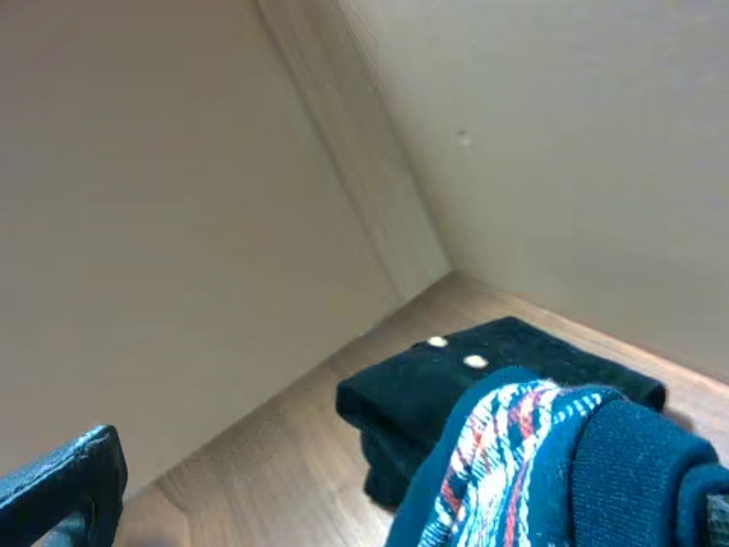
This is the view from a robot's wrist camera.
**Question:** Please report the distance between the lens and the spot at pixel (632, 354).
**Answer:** 54.7 centimetres.

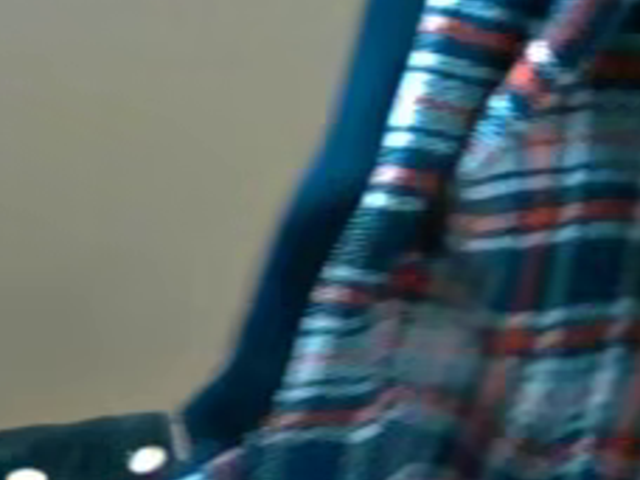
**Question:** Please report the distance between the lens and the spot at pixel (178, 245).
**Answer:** 66.0 centimetres.

